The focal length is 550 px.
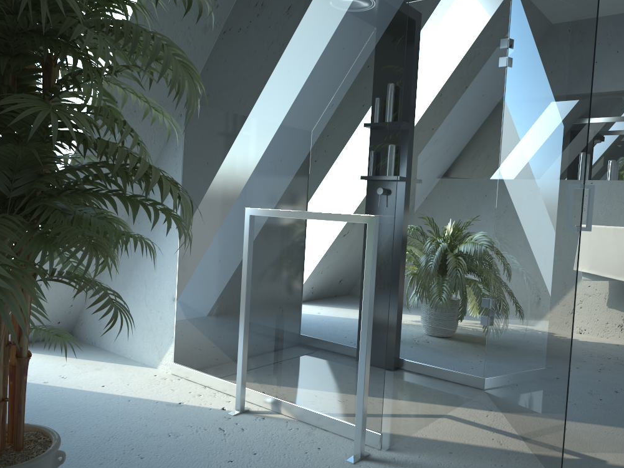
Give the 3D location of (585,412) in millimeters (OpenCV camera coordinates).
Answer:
(1267, 830, 2563)

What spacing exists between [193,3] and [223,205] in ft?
2.91

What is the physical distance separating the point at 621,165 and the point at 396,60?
316cm

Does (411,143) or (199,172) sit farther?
(411,143)

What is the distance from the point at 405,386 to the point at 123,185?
2070 millimetres

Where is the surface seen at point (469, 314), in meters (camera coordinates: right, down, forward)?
(0.82, 0.42, 2.87)

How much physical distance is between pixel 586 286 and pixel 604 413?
203 centimetres

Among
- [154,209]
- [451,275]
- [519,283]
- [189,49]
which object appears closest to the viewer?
[154,209]

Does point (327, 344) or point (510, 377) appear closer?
point (327, 344)

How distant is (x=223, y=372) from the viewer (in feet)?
8.40

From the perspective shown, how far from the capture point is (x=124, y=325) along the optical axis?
10.0 feet

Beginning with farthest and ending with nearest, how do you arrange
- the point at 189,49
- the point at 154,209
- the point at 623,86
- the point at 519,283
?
the point at 623,86 → the point at 189,49 → the point at 519,283 → the point at 154,209

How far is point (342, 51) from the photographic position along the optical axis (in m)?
2.14

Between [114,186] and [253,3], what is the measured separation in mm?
1145

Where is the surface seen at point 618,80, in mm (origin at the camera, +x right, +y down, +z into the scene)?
(2349, -1177, 4240)

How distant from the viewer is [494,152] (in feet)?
9.15

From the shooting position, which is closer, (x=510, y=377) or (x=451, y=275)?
(x=510, y=377)

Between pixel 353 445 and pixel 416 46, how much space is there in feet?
6.88

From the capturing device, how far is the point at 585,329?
438 centimetres

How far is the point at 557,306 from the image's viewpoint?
1928 mm

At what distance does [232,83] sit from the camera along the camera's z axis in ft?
8.28

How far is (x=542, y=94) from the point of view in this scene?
221cm

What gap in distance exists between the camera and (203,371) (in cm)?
265
